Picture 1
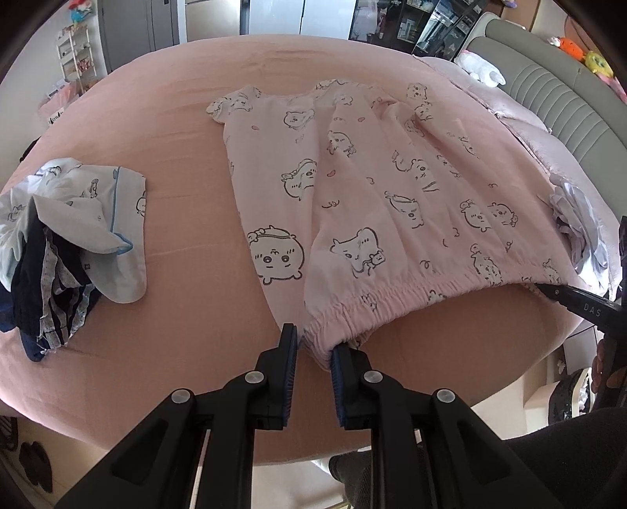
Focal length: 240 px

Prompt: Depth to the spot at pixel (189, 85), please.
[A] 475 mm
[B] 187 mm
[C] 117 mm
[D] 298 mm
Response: [D]

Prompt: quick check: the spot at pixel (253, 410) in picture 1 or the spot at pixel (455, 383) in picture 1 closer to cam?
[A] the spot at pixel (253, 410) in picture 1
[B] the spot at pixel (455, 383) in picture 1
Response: [A]

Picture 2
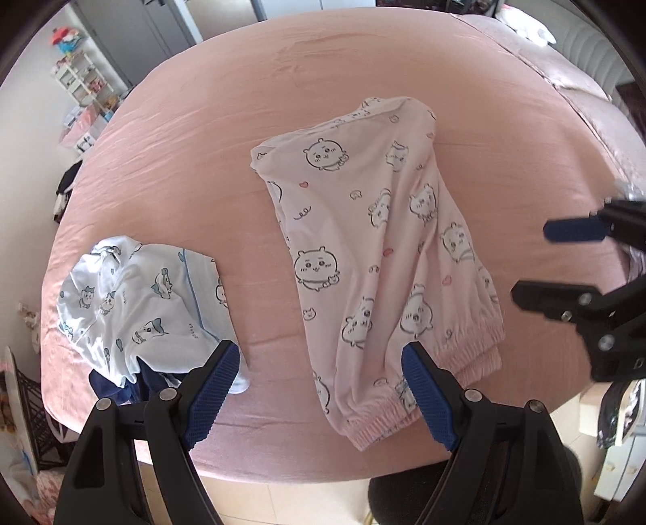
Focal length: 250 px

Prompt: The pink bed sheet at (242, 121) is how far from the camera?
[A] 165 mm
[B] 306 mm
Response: [B]

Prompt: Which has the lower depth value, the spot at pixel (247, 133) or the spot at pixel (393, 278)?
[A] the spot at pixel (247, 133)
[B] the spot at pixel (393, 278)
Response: [B]

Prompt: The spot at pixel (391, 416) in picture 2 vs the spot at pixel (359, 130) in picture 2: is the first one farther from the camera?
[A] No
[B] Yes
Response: [A]

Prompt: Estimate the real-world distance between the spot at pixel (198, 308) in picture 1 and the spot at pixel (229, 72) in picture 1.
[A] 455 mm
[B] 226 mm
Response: [A]

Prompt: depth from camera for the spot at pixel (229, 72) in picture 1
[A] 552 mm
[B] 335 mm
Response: [B]

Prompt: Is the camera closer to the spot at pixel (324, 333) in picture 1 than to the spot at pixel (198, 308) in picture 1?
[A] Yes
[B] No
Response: [A]

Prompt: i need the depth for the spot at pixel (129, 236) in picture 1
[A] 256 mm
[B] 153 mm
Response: [B]

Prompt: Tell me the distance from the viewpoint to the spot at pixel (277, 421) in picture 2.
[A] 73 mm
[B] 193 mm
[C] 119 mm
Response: [B]

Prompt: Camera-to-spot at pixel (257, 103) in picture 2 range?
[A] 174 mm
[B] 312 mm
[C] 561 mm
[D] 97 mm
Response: [B]

